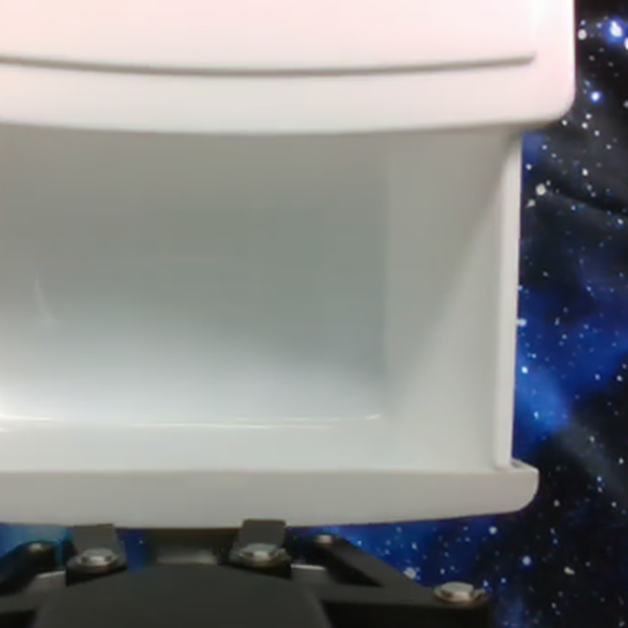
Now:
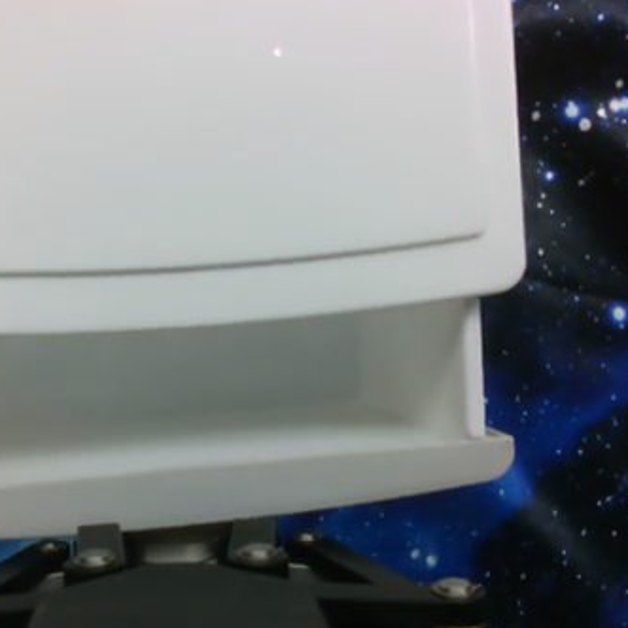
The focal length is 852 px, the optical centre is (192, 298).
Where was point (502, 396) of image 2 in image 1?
[540, 318]
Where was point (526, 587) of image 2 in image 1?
[560, 513]
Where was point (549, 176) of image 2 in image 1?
[595, 97]
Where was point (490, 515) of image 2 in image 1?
[524, 437]
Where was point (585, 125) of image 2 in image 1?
out of view
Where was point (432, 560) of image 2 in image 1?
hidden
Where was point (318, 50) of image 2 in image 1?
out of view
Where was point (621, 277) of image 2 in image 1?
out of view
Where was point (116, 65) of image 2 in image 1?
out of view
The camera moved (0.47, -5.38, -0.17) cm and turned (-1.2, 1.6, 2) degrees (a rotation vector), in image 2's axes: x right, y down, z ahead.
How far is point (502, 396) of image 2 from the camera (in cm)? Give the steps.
In image 1: (540, 318)
Lens distortion: small
Corrected for the turn = (540, 318) rotated by (1.2, -1.6, -2) degrees = (513, 288)
Shift in y = 288 - 396 = -108 px
Pixels from centre = 288 - 298 = -10 px
Depth = (focal length · move down - pixels from centre · move ahead) / shift = (852 · (-5.38) - (-10) · (-0.17)) / (-108) = (-4583.76 - 1.7) / (-108) = -4585.46 / (-108) = 42.5 cm
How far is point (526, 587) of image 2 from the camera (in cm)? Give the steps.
In image 1: (560, 513)
Lens distortion: small
Corrected for the turn = (560, 513) rotated by (1.2, -1.6, -2) degrees = (537, 479)
Shift in y = 479 - 587 = -108 px
Pixels from centre = 479 - 298 = 181 px
Depth = (focal length · move down - pixels from centre · move ahead) / shift = (852 · (-5.38) - 181 · (-0.17)) / (-108) = (-4583.76 - (-30.77)) / (-108) = -4552.99 / (-108) = 42.2 cm
